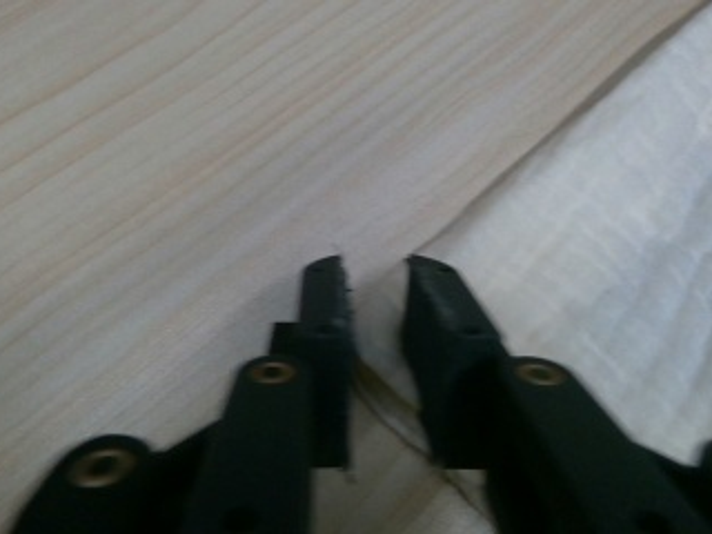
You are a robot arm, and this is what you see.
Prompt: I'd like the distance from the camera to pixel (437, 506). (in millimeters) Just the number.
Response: 103

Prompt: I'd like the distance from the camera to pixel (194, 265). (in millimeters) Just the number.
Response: 120

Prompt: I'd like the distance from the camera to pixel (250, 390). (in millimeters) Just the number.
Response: 67

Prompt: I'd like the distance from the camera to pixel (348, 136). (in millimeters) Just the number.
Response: 134

